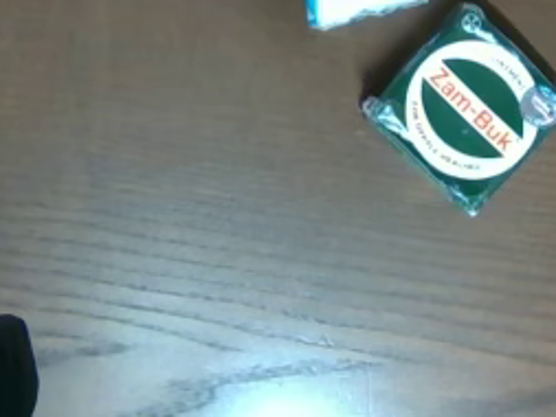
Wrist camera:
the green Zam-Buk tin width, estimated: 6.2 cm
